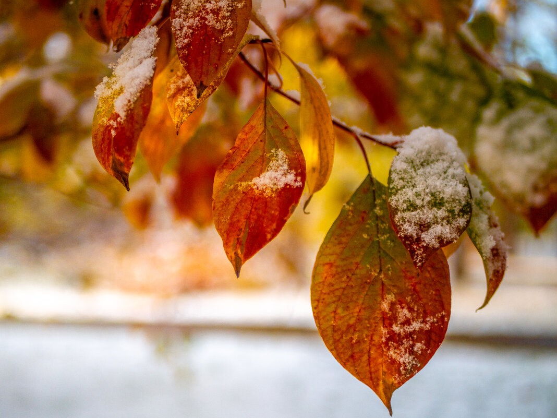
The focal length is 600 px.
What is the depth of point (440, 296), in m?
0.212
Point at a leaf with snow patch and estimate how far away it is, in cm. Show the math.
Location: (258, 185)
Edge pixels: (236, 273), (276, 111)
Span in the image = √((276 - 236)² + (273 - 111)²) = 167 px
Real span ≈ 5.8 cm
Distance = focal length × real span / span in the image = 600 × 5.8 / 167 = 20.8 cm
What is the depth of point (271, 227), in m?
0.208
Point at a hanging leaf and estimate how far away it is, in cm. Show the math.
Location: (378, 296)
Edge pixels: (354, 192), (391, 413)
Span in the image = √((391 - 354)² + (413 - 192)²) = 224 px
Real span ≈ 8.0 cm
Distance = focal length × real span / span in the image = 600 × 8.0 / 224 = 21.4 cm
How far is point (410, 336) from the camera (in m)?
0.209
